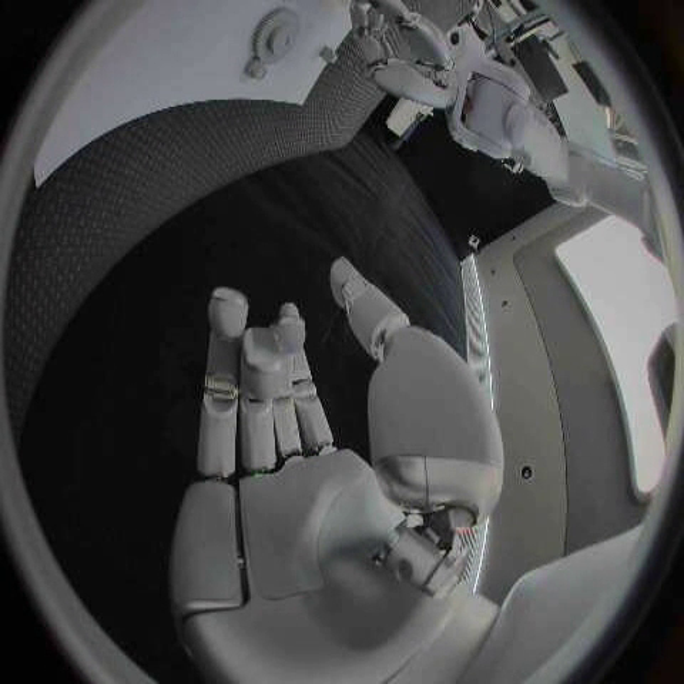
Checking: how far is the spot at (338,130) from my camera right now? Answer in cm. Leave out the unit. 45.7
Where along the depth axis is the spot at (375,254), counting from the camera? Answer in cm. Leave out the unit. 107.1
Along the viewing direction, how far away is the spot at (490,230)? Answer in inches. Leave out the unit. 80.3
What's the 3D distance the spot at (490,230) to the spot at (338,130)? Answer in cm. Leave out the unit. 280.7
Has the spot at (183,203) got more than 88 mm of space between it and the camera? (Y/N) Y
